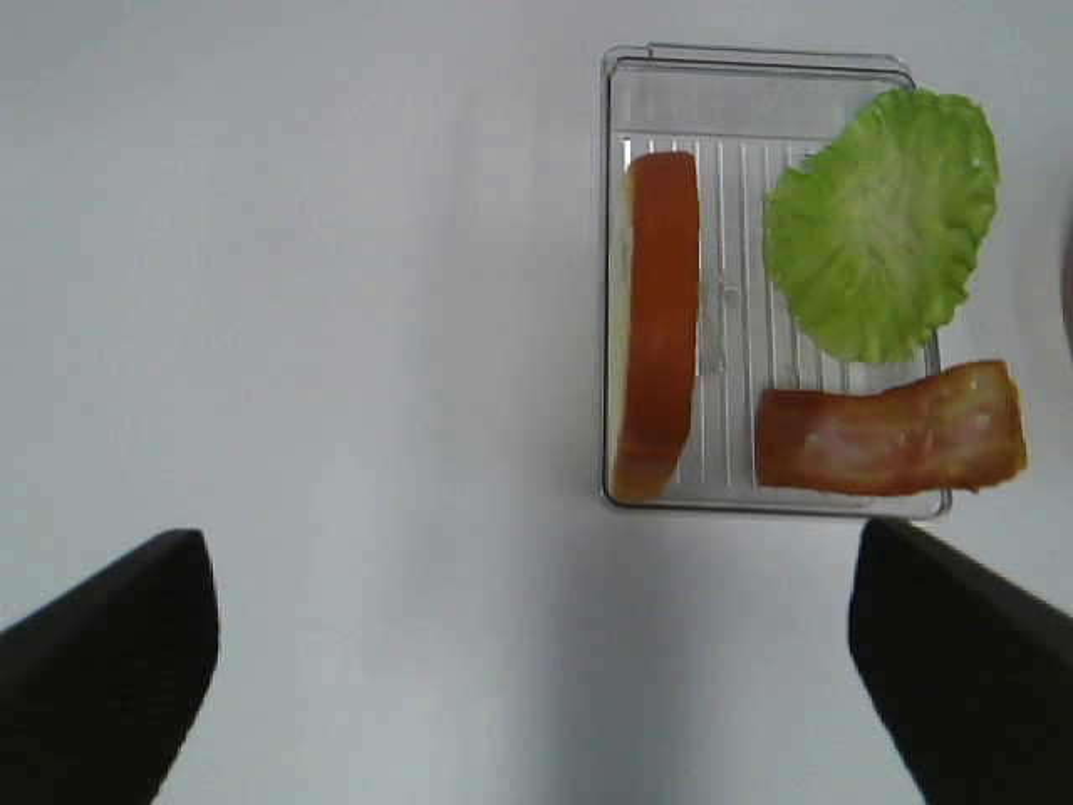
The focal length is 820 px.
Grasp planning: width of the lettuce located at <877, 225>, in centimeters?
10.3 centimeters

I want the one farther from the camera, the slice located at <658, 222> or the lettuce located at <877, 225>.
the lettuce

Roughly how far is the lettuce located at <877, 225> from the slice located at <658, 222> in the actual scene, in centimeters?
16.0 centimeters

